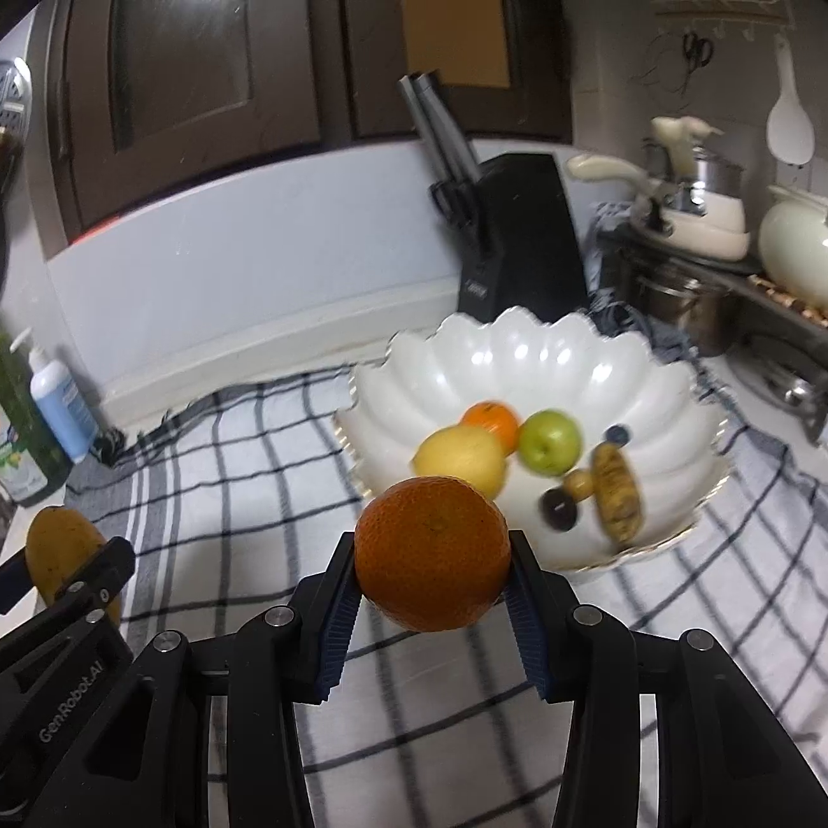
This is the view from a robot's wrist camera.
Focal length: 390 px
Suppose the green apple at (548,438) and the orange at (431,541) traded spots. Would the green apple then be farther from the camera than the orange at (431,541)? -> no
Would the green apple lead if the green apple and the orange at (431,541) got reeled in toward the camera together? -> no
Sweeping sideways from the photo's centre, which direction gets you to the edge without ever passing the green apple, right or left? -> left
